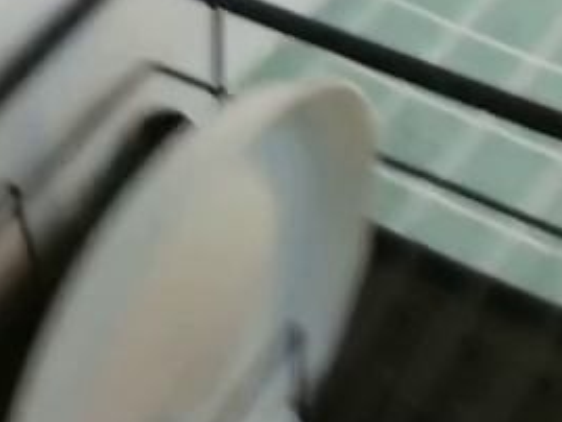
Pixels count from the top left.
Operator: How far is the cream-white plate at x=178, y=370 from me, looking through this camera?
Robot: The camera is 406 mm from the cream-white plate at x=178, y=370.
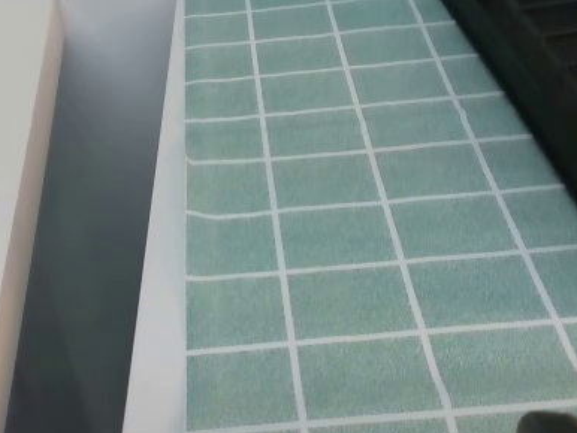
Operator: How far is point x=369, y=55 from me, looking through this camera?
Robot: The camera is 550 mm from point x=369, y=55.
